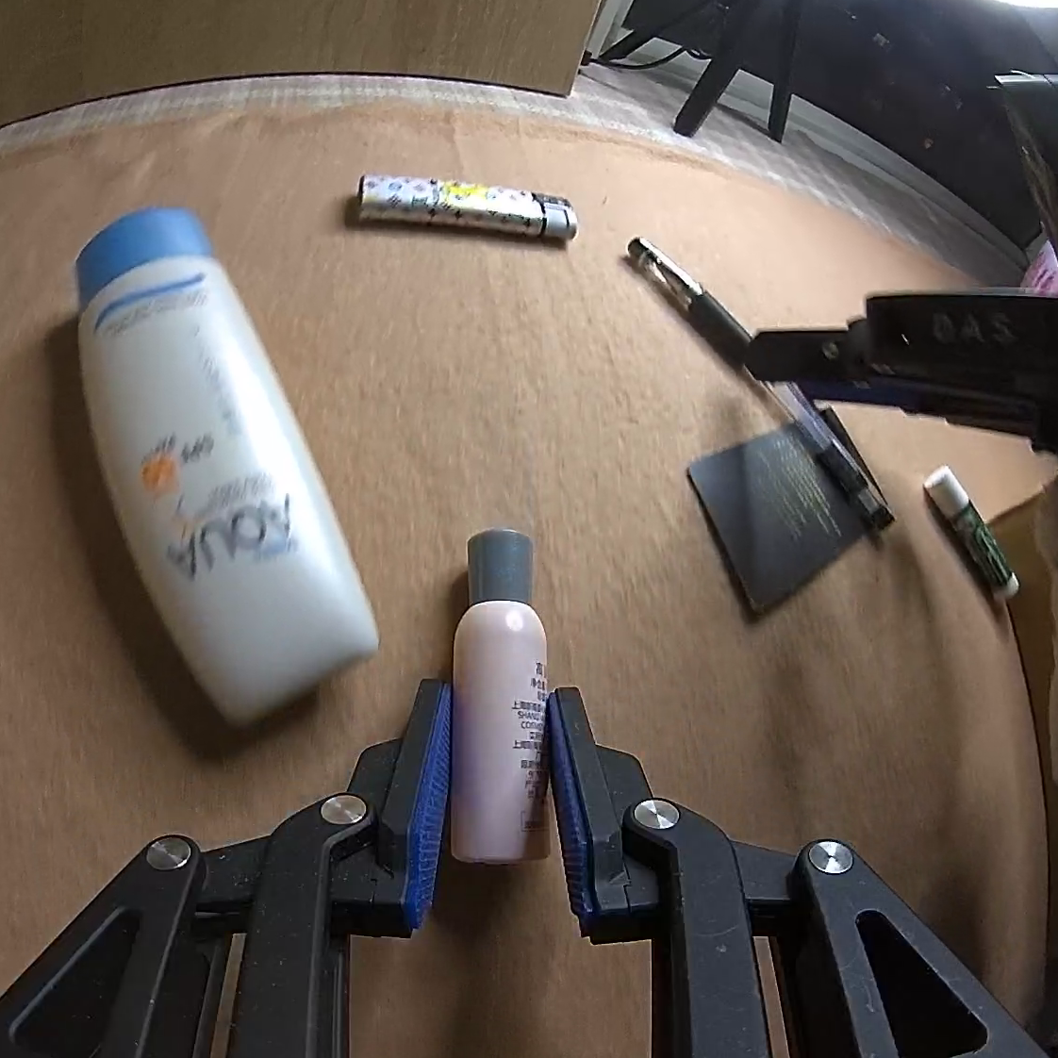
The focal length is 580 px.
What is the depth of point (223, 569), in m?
0.10
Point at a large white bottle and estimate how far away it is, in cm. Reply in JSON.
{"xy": [225, 515], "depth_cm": 10.7}
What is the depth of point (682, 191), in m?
0.25
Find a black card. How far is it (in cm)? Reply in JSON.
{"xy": [776, 511], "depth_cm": 17.7}
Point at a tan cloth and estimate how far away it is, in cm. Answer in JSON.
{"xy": [11, 672], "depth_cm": 10.1}
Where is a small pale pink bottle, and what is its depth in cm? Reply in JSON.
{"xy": [498, 821], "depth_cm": 10.5}
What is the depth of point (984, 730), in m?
0.17
